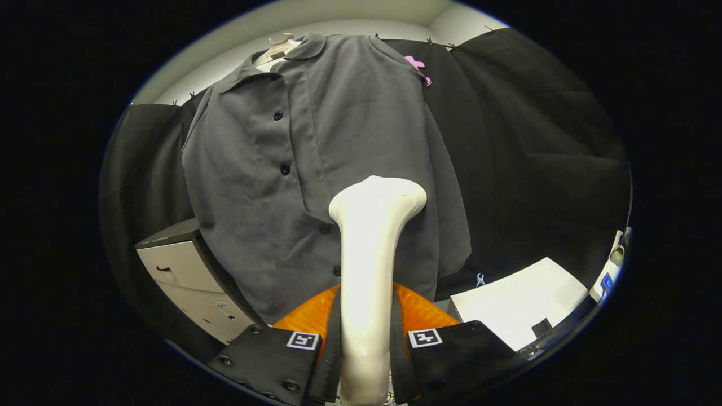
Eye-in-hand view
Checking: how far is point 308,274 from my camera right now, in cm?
Approximately 24.5 centimetres.
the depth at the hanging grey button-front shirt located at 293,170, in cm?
Approximately 24.9 centimetres.
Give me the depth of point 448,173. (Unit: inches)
Approximately 9.8 inches.
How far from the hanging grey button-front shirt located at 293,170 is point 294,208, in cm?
Approximately 6.5 centimetres.
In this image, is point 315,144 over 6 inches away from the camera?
Yep.
